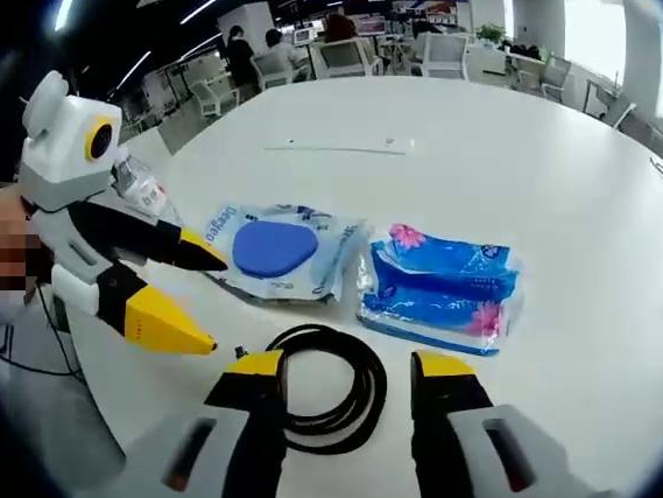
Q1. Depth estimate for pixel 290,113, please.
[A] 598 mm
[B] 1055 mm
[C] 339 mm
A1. [A] 598 mm

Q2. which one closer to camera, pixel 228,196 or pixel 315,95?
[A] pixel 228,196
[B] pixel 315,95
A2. [A] pixel 228,196

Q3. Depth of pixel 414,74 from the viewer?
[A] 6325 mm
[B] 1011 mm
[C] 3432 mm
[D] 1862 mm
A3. [D] 1862 mm

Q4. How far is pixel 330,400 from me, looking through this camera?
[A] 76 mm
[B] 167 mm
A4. [B] 167 mm

